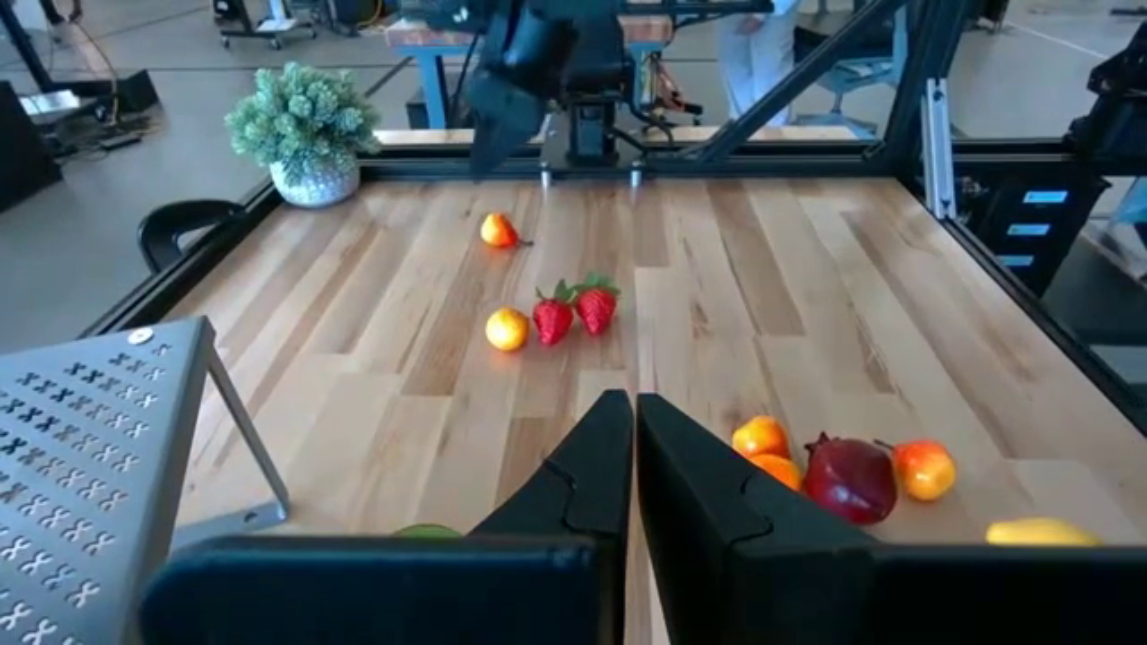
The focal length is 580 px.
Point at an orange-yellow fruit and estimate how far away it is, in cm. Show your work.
Location: (758, 438)
Endpoints: (734, 435), (786, 437)
Span in the image = sqrt((786 - 734)^2 + (437 - 435)^2) = 52 px
Actual span: about 3.0 cm
Depth = focal length * actual span / span in the image = 580 * 3.0 / 52 = 33.5 cm
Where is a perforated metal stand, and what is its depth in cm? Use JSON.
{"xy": [101, 395], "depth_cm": 22.1}
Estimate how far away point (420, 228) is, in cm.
62.1
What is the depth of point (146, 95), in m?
3.76
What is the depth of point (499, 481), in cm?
35.1
